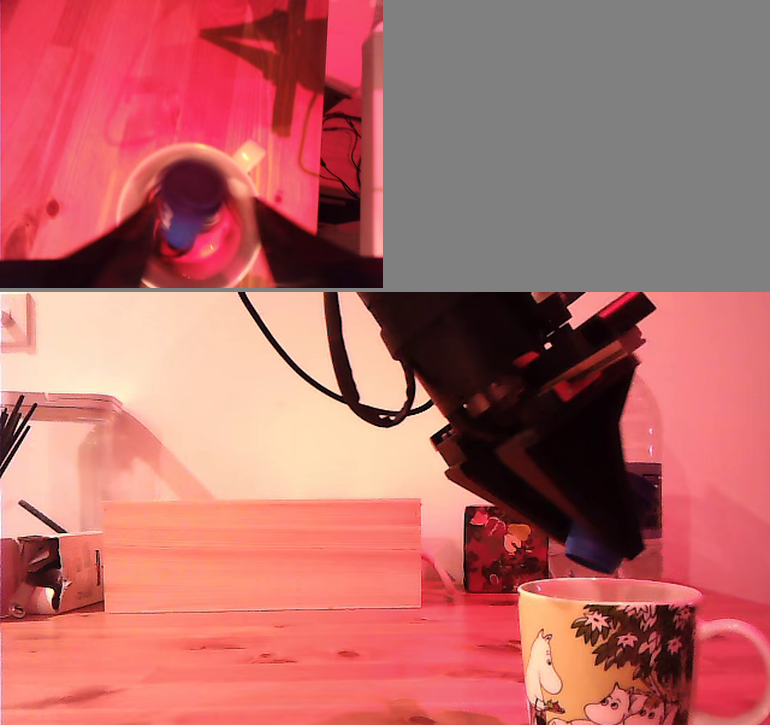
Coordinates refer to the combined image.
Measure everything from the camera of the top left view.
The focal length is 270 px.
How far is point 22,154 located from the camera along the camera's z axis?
23.9cm

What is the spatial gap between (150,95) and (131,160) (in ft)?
0.22

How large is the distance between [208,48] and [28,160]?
0.20 meters

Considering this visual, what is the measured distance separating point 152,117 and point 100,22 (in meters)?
0.12

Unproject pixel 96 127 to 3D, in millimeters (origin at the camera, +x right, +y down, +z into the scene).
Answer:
(-89, -18, 248)

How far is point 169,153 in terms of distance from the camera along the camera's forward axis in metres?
0.17

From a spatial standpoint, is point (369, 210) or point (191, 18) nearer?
point (369, 210)

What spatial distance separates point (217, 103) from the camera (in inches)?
10.19

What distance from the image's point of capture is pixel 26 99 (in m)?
0.25

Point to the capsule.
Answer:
(191, 201)

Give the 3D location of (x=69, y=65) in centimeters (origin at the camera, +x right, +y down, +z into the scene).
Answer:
(-12.1, -7.9, 26.5)

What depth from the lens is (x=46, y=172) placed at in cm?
23.5

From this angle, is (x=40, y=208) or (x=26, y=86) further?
(x=26, y=86)

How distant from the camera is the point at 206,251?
0.21 meters

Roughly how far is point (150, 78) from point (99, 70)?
0.164 feet

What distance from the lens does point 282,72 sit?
27.1 centimetres

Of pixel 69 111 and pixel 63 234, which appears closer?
pixel 63 234

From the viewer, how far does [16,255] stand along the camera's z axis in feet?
0.71
